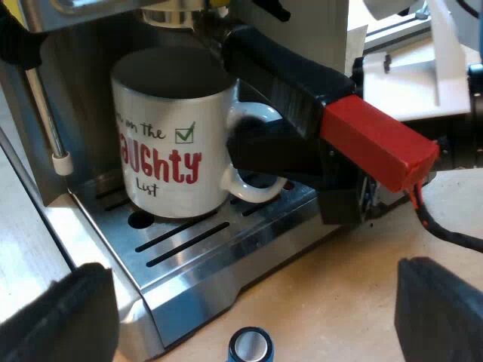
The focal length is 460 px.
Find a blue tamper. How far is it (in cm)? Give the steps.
Pixel: (247, 345)
Endpoints: (229, 344), (273, 344)
Span in pixels = 273 - 229 = 44 px
Actual span ~ 2.4 cm
Depth = focal length * actual span / span in pixels = 460 * 2.4 / 44 = 25.1 cm
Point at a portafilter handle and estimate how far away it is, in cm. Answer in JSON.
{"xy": [287, 75], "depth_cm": 20.7}
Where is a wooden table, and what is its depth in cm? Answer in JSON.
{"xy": [339, 286], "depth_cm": 36.0}
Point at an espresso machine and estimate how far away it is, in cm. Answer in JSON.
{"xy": [75, 53], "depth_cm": 28.8}
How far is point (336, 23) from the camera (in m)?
0.430
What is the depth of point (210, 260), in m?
0.308
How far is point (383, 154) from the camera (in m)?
0.177
